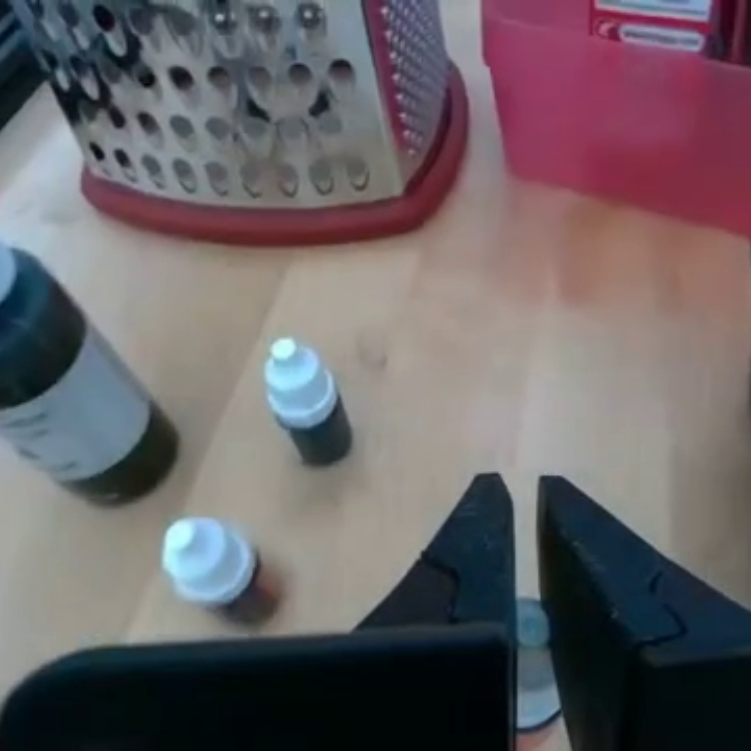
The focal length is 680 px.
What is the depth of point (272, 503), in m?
0.197
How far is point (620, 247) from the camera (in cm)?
24.4
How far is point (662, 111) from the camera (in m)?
0.217
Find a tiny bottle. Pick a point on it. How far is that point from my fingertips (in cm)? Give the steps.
Where the fingertips would meet: at (525, 500), depth: about 11.0 cm
Tiny bottle: at (301, 384), depth: about 17.3 cm
Forward = object depth - fingertip depth = 17.3 - 11.0 = 6.3 cm
Right of the fingertips: about -5.1 cm
Down from the fingertips: about -1.8 cm
Total distance = sqrt(forward^2 + right^2 + down^2) = sqrt(6.3^2 + (-5.1)^2 + (-1.8)^2) = 8.3 cm
